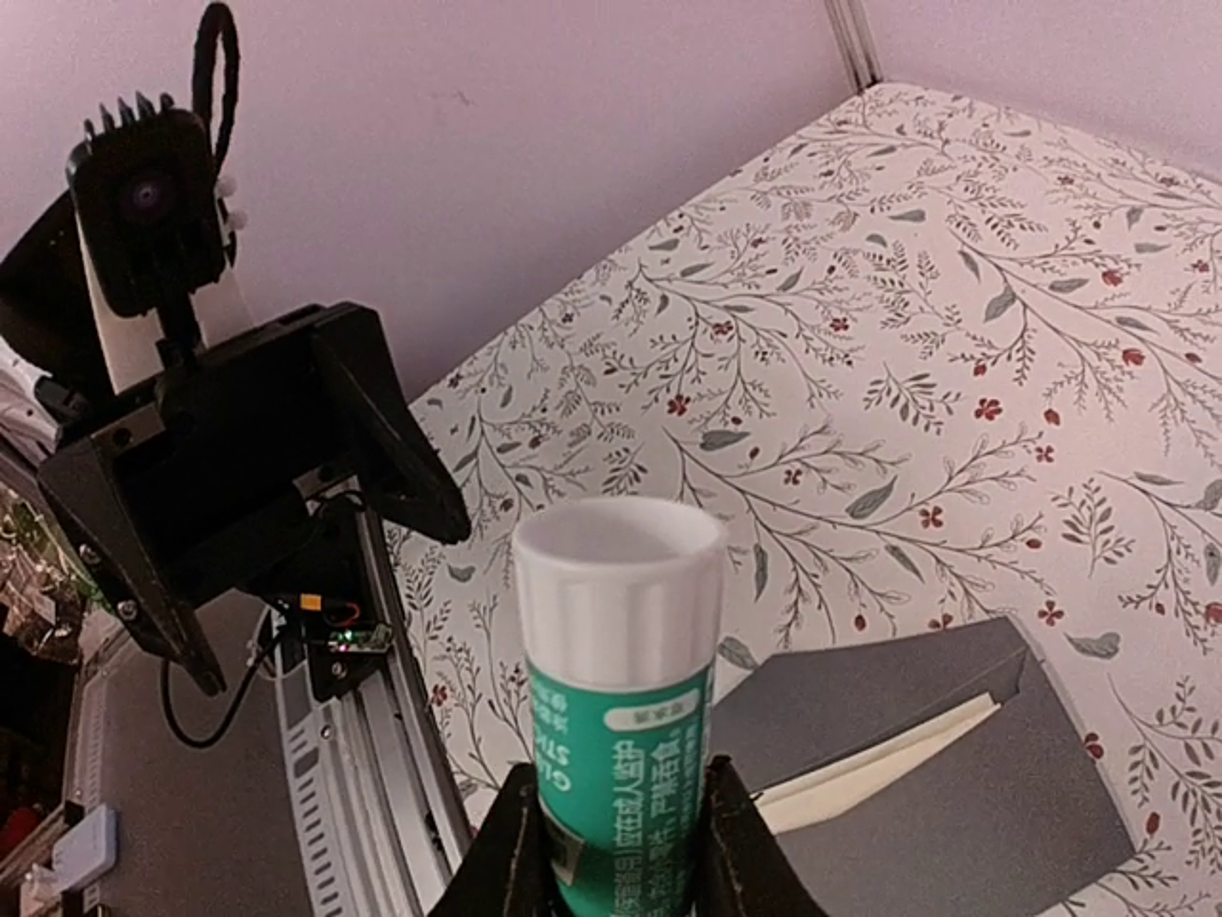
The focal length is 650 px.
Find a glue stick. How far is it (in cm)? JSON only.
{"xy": [617, 572], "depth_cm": 6.3}
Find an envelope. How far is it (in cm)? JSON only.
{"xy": [1003, 826], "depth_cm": 20.5}
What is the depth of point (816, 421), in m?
0.39
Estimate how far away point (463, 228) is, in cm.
59.8
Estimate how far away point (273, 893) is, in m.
0.34
